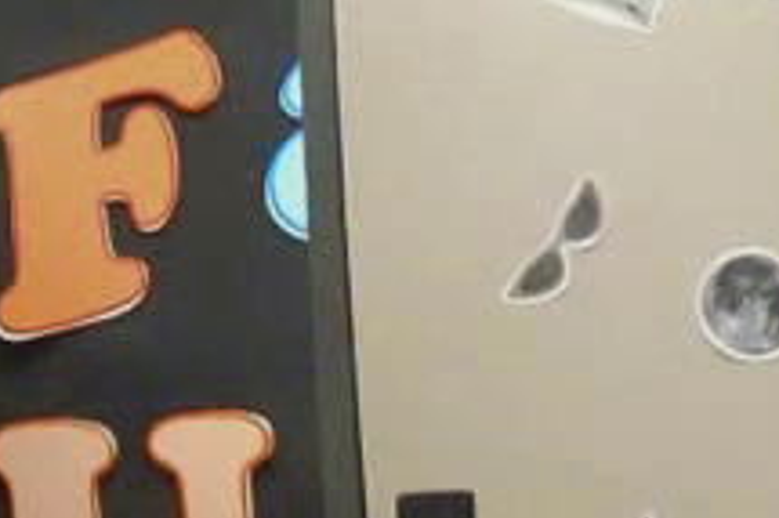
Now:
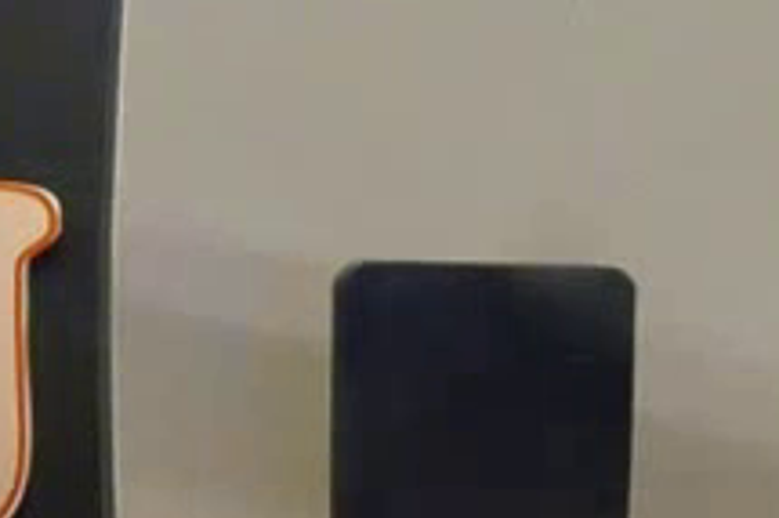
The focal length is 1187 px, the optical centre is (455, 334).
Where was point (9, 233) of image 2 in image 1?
[233, 451]
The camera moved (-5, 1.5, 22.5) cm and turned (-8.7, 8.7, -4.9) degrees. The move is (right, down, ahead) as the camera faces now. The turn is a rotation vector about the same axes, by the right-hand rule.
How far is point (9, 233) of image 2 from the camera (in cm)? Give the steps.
In image 1: (233, 451)
Lens distortion: too large to triangulate
Depth by eye ≈ 75.3 cm
